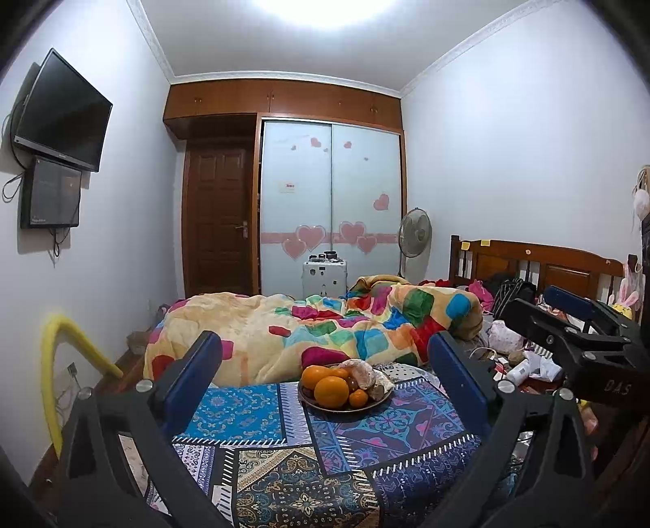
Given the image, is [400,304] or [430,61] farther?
[430,61]

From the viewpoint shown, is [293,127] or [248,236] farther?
[248,236]

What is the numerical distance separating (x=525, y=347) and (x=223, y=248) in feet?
9.415

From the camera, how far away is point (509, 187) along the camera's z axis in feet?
4.023

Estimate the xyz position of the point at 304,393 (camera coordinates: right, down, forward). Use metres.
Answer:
(-0.044, 0.265, 0.452)

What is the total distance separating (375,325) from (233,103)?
2.340 meters

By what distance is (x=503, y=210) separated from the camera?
1313 mm

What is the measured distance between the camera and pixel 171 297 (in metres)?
2.409

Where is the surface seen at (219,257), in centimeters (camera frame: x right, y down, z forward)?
(-123.5, -5.3, 271.2)

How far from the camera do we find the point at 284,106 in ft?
6.869

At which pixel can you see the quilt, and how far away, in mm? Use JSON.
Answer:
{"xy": [325, 329], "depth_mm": 930}

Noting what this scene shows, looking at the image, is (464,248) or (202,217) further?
(202,217)

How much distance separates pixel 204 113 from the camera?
191.3 cm

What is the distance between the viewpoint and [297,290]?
2355mm

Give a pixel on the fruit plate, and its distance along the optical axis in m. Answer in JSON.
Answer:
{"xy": [344, 400], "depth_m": 0.404}

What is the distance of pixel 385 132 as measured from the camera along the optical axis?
2.387 metres

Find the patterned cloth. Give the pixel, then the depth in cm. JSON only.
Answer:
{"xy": [366, 455], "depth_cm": 28.9}

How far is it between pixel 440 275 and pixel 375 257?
27.66 inches

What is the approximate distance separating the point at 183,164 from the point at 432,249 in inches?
114.18

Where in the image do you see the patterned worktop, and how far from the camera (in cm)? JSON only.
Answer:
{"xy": [284, 459], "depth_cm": 28.2}

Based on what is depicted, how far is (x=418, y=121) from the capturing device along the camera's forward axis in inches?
83.75
